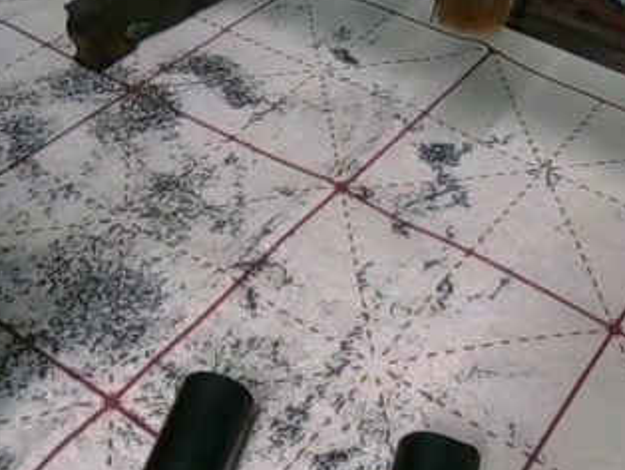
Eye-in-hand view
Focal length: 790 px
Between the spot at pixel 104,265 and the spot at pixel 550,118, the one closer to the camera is the spot at pixel 104,265.
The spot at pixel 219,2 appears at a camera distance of 14 inches.
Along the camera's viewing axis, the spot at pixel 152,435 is 8 inches out.
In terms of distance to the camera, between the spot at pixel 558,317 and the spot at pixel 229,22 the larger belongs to the spot at pixel 229,22.
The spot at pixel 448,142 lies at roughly 11 inches from the camera.
